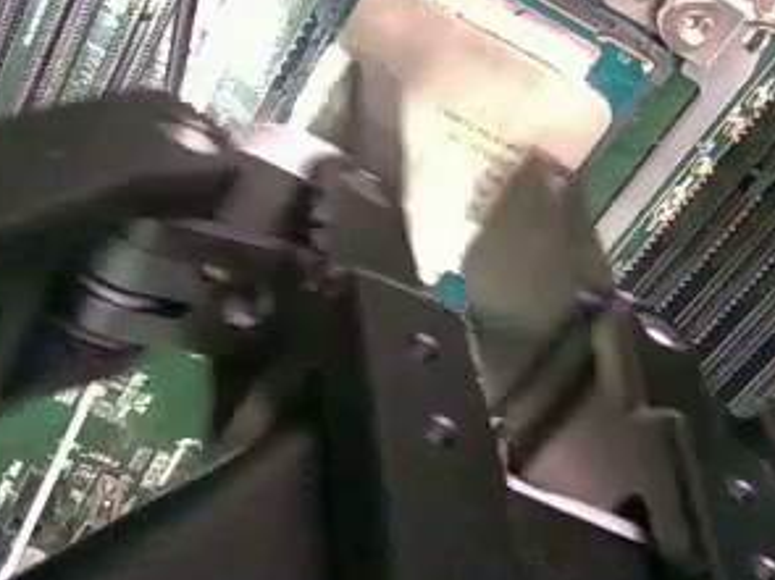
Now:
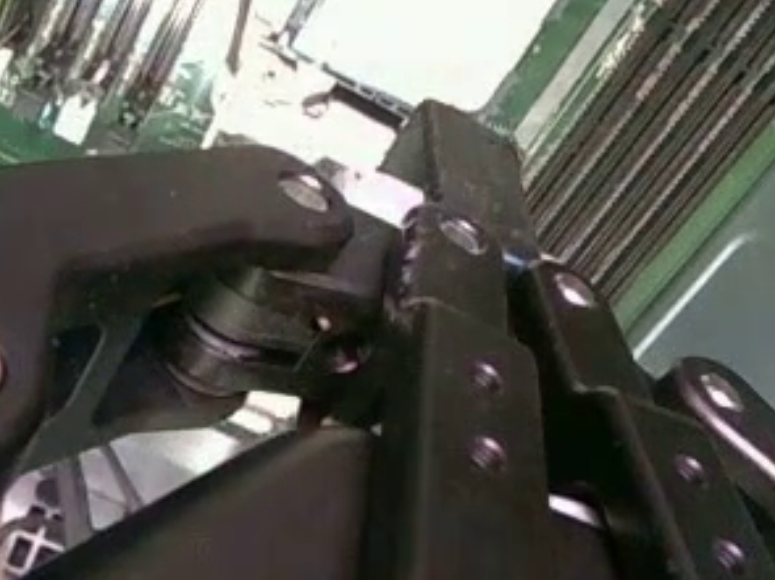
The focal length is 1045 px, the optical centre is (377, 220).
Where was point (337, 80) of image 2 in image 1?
hidden
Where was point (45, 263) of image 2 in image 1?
on the gripper
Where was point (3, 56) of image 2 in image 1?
out of view
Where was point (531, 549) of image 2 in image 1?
on the gripper
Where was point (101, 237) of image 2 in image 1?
on the gripper
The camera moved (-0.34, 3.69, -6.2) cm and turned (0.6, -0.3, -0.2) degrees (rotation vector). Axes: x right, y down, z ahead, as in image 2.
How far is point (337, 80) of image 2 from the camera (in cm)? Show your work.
Match in image 1: hidden, so can't triangulate
Estimated depth ≈ 23.6 cm
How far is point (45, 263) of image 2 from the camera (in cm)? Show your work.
Match in image 1: it moves with the camera, so can't triangulate
Estimated depth ≈ 8.3 cm
